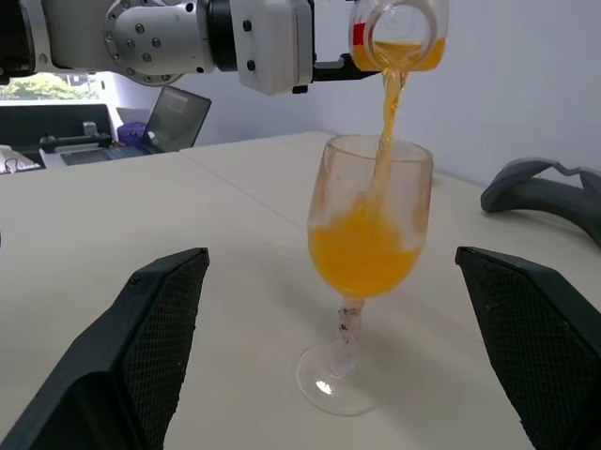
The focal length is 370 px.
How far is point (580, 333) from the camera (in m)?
0.06
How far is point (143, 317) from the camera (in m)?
0.07
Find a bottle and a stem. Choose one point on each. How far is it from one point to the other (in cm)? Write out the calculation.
Bottle: at (399, 35), depth ≈ 19.9 cm
Stem: at (349, 314), depth ≈ 23.3 cm
Offset in the image plane ≈ 16.1 cm
Depth offset = 23.3 - 19.9 = 3.4 cm
Straight-line distance = √(offset in the image plane² + depth offset²) = √(16.1² + 3.4²) = 16.5 cm
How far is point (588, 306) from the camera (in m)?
0.07
